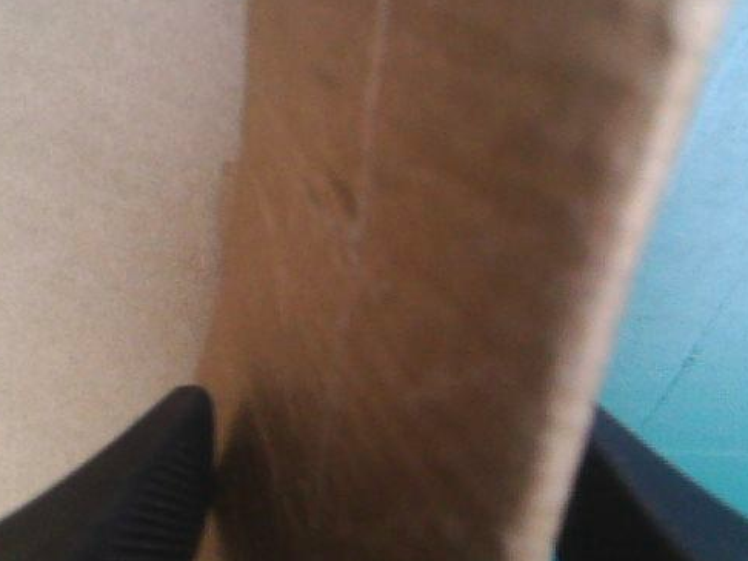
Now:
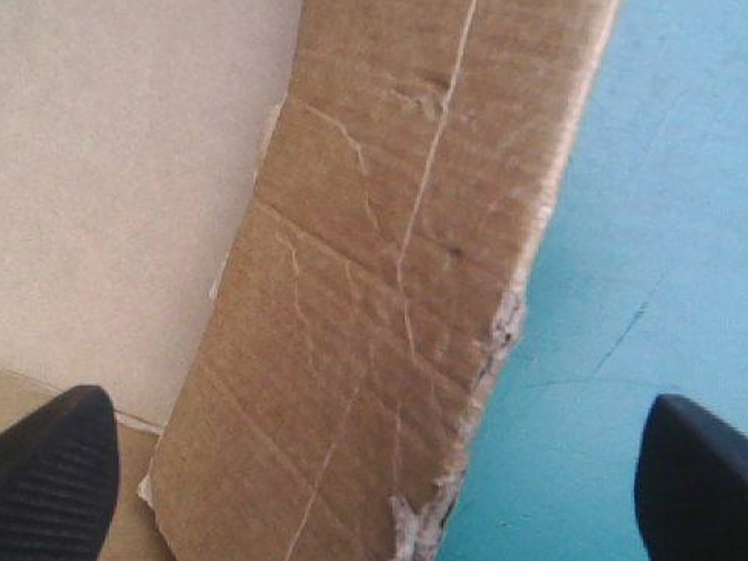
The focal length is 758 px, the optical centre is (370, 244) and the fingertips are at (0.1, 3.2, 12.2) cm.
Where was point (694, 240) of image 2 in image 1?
out of view
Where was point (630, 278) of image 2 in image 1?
[674, 313]
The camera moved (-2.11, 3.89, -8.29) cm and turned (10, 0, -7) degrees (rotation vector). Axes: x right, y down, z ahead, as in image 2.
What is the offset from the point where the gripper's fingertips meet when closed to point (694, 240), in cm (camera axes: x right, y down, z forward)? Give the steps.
Match in image 1: out of view, so can't triangulate
Depth ≈ 23.4 cm
Right of the camera = (x - centre x) * depth / focal length = (694 - 370) * 23.4 / 758 = 10.0 cm
Down from the camera = (y - centre y) * depth / focal length = (240 - 244) * 23.4 / 758 = -0.1 cm
Offset = (right, down, depth) - fingertips = (10.0, -0.1, 23.4) - (0.1, 3.2, 12.2) = (9.9, -3.3, 11.2) cm
Between the fingers? no
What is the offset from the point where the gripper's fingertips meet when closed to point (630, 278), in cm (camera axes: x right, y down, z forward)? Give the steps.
Match in image 1: (674, 313)
Lens distortion: small
Corrected for the turn = (674, 313) rotated by (-10, 0, 7) degrees = (666, 488)
Disparity in y = 488 - 278 = 210 px
Pixels from centre = 488 - 244 = 244 px
Depth = (focal length * move down - pixels from centre * move ahead) / disparity = (758 * 3.89 - 244 * (-8.29)) / 210 = (2948.62 - (-2022.76)) / 210 = 4971.38 / 210 = 23.7 cm
Right of the camera = (x - centre x) * depth / focal length = (630 - 370) * 23.7 / 758 = 8.1 cm
Down from the camera = (y - centre y) * depth / focal length = (278 - 244) * 23.7 / 758 = 1.1 cm
Offset = (right, down, depth) - fingertips = (8.1, 1.1, 23.7) - (0.1, 3.2, 12.2) = (8.0, -2.1, 11.5) cm
Between the fingers? no
